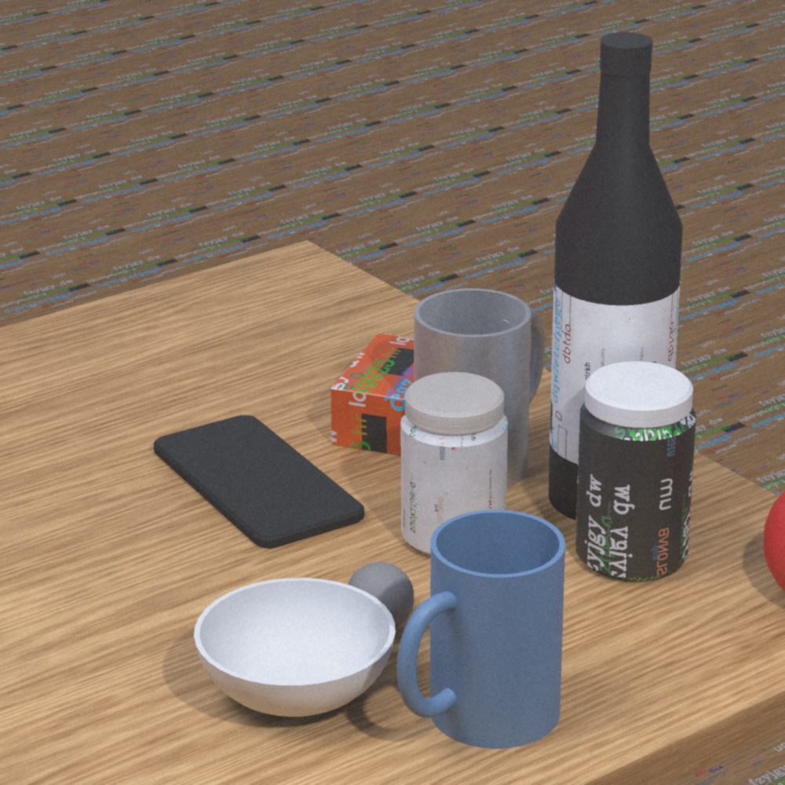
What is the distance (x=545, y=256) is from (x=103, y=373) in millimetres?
2236

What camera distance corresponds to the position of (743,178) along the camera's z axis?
4153mm

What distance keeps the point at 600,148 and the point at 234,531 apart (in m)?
0.326

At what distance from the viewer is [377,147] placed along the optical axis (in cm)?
430.2

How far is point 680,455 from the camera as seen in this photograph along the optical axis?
1.378 metres

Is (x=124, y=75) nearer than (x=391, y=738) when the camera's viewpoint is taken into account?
No

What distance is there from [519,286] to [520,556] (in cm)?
247.9

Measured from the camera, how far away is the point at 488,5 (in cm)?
506.7

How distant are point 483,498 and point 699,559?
138 mm

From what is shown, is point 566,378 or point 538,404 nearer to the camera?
point 566,378

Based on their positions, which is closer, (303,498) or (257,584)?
(257,584)

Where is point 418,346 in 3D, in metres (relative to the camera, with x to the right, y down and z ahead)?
(0.016, -0.029, 1.489)

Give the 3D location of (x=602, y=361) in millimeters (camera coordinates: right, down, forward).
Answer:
(126, -19, 1422)

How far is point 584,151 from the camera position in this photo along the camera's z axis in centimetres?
427.8

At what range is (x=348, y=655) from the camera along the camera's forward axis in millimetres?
1326

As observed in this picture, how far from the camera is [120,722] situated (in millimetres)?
1283

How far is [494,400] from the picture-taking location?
140.5 cm
